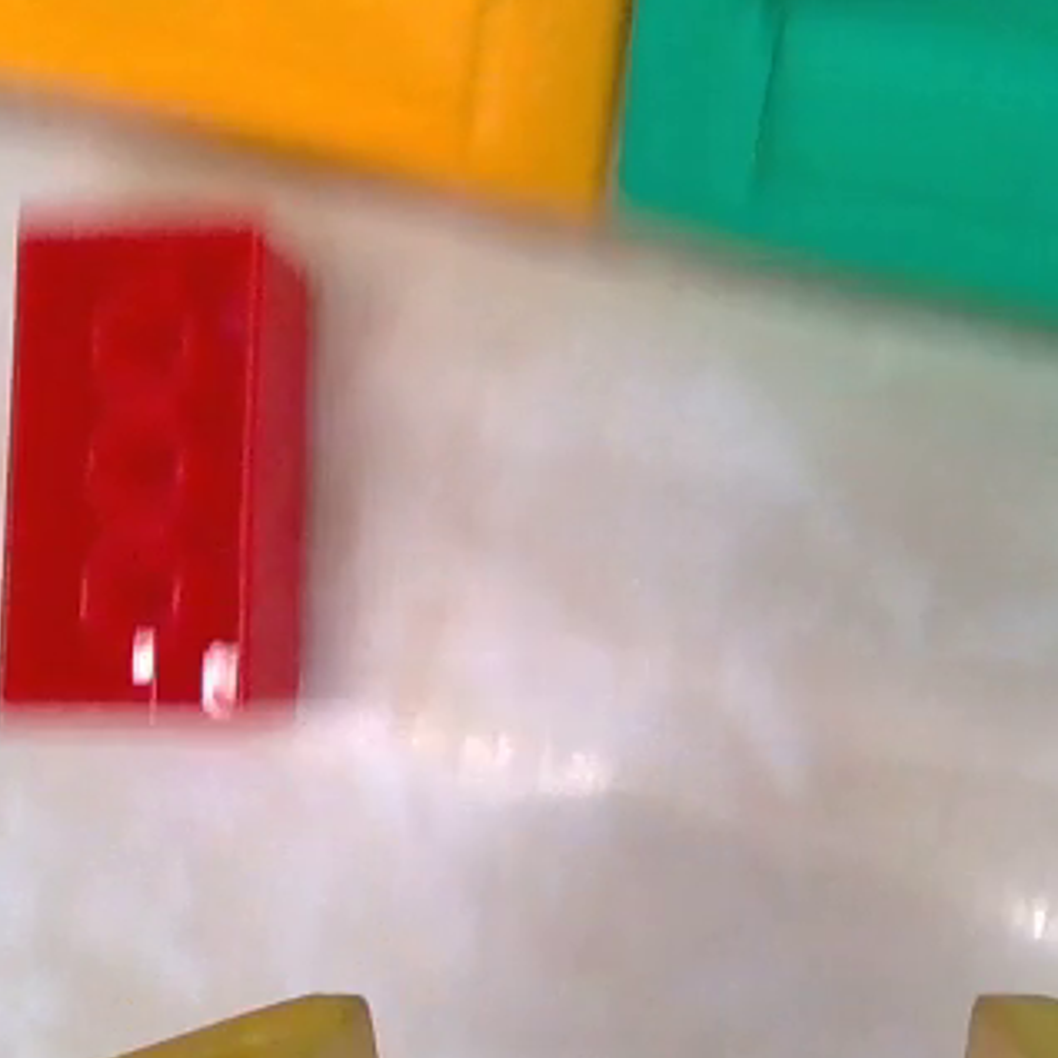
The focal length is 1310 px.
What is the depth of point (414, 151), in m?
0.15
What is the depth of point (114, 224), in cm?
16.3
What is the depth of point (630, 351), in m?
0.18
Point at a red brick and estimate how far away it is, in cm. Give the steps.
Location: (151, 460)
Edge pixels: (147, 710), (171, 225)
Size in pixels = √((171 − 147)² + (710 − 225)²) = 486 px
True size ≈ 6.0 cm
Distance = focal length × true size / size in pixels = 1310 × 6.0 / 486 = 16.2 cm
